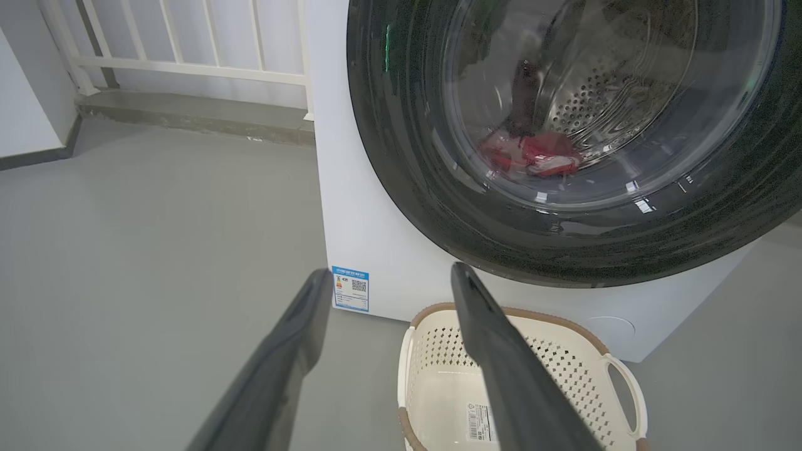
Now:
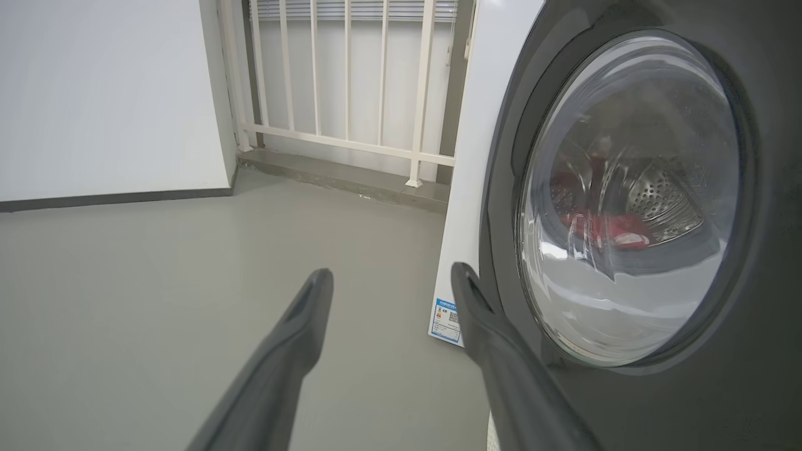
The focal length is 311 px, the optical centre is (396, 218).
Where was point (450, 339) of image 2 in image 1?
[359, 309]
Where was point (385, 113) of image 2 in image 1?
[261, 26]
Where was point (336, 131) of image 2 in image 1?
[201, 55]
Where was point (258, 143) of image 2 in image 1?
[108, 82]
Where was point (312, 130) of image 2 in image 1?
[170, 57]
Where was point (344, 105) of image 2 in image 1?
[204, 18]
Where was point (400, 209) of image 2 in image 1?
[300, 150]
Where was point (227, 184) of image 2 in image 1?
[59, 143]
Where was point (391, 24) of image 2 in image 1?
out of view
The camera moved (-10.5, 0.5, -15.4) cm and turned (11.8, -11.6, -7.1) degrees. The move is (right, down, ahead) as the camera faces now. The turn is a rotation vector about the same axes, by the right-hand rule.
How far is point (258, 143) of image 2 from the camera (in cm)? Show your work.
Match in image 1: (108, 82)
Lens distortion: too large to triangulate
Depth by eye ≈ 172.1 cm
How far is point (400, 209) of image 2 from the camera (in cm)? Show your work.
Match in image 1: (300, 150)
Lens distortion: small
With the camera's turn undone = (300, 150) rotated by (-11.8, 11.6, 7.1) degrees = (372, 210)
Disparity in x = 372 - 400 = -28 px
Pixels from centre = 372 - 396 = -24 px
Depth = (focal length × move right - pixels from centre × move ahead) / disparity = (311 × (-10.5) - (-24) × (-15.4)) / (-28) = (-3265.5 - 369.6) / (-28) = -3635.1 / (-28) = 129.8 cm
